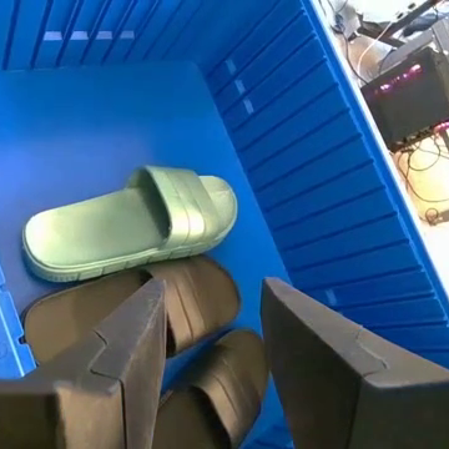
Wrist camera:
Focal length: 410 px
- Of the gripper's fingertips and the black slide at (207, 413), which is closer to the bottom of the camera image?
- the black slide at (207, 413)
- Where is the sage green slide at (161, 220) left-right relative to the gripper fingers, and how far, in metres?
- 0.033 m left
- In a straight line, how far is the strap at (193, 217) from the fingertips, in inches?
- ~13.0 in
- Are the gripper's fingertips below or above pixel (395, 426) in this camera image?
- above
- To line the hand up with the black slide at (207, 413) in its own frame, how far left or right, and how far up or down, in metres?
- 0.019 m right and 0.293 m down
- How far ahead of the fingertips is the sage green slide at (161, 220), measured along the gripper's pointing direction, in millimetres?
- ~338 mm
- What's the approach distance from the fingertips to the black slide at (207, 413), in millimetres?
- ~247 mm
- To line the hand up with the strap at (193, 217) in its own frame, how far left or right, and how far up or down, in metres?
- 0.003 m right and 0.090 m down
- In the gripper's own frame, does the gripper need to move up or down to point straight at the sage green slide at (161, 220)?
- down
